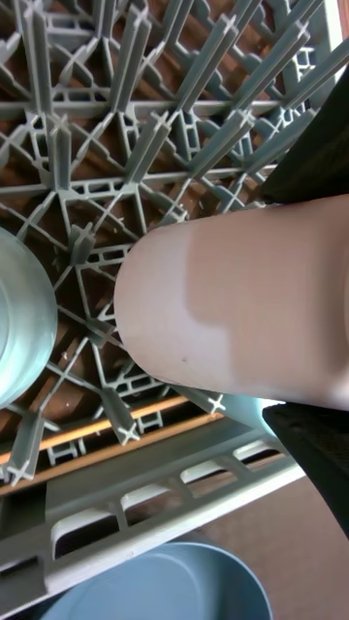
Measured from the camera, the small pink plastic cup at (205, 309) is 0.08 meters away.
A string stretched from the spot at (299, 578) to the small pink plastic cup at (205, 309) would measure 0.37 meters.
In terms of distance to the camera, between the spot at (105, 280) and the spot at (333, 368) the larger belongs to the spot at (105, 280).
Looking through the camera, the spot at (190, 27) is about 0.26 meters away.
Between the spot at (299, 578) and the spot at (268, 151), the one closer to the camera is the spot at (268, 151).
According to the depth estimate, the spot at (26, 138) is 0.21 meters from the camera.
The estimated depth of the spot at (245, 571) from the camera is 0.24 meters.
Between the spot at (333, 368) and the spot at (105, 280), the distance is 0.19 meters.
